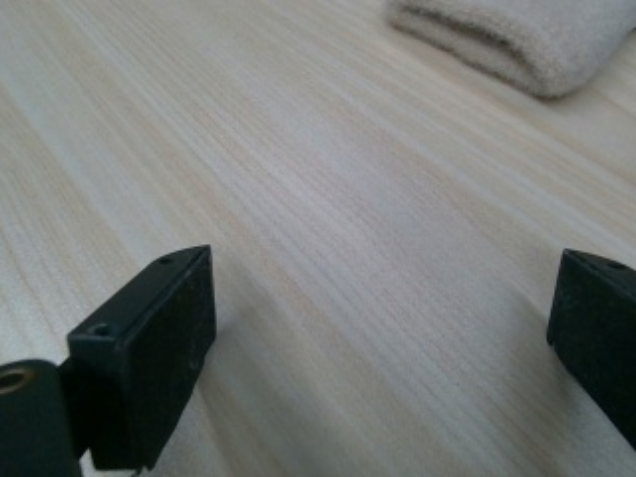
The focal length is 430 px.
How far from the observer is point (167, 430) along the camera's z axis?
72 mm

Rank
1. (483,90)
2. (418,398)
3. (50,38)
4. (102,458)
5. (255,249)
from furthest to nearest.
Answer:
(50,38), (483,90), (255,249), (418,398), (102,458)

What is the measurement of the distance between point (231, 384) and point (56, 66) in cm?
13.0

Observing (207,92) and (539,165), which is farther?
(207,92)

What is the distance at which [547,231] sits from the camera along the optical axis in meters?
0.113

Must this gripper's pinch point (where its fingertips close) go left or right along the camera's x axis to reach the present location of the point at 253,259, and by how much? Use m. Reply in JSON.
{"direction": "left", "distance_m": 0.031}

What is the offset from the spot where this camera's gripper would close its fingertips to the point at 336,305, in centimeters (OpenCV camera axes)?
(-1.0, 1.0, -0.6)

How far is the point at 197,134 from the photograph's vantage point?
135 millimetres

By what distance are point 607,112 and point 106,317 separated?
0.150 metres

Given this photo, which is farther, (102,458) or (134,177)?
(134,177)

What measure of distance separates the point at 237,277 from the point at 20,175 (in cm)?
7.5

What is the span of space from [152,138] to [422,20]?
9.9cm

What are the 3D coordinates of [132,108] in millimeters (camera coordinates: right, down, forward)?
(-60, -42, 142)

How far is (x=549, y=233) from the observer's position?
0.370 ft

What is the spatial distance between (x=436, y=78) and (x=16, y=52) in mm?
149

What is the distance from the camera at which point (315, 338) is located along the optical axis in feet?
0.336

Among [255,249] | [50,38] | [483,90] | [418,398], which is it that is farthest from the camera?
[50,38]

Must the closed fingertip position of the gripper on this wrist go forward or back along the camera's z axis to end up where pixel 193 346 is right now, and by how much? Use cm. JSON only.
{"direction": "back", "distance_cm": 3.1}

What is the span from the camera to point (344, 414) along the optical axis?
9.4 centimetres

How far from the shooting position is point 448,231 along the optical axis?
0.114 metres

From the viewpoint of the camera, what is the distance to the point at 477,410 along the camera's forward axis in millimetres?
93

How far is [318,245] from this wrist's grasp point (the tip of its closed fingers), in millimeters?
15

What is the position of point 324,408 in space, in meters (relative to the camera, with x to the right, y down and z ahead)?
(0.002, 0.037, 0.095)

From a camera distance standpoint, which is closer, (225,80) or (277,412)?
(277,412)

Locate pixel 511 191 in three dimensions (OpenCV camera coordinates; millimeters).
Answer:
(55, -13, 120)

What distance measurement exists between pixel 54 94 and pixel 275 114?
75 millimetres

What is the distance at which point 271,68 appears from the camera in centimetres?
14.8
